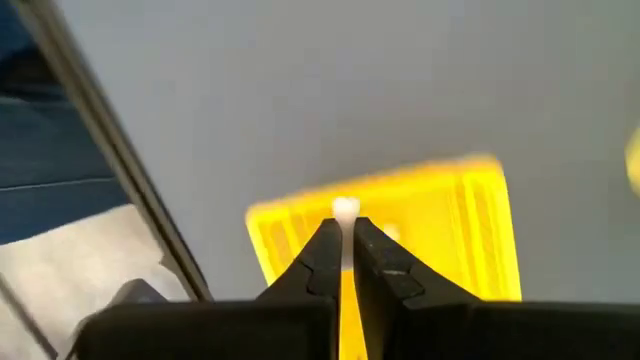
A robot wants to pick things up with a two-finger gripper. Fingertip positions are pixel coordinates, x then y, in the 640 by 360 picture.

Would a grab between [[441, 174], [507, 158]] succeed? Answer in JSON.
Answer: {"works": true}

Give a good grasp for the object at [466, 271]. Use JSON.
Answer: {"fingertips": [[446, 229], [519, 212]]}

